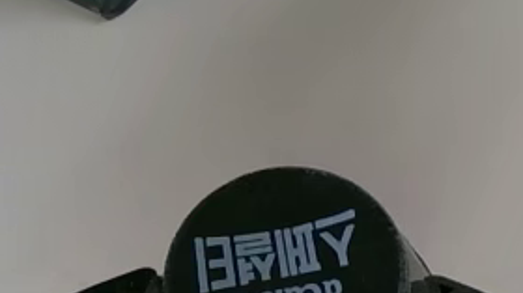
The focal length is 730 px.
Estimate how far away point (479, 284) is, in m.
0.317
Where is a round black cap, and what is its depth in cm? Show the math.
Position in the image: (288, 284)
Edge pixels: (167, 292), (406, 292)
Span in the image = 406 − 167 = 239 px
Physical span ≈ 3.8 cm
Depth = focal length × physical span ÷ span in the image = 730 × 3.8 ÷ 239 = 11.6 cm
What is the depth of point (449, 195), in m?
0.338
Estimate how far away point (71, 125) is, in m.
0.369
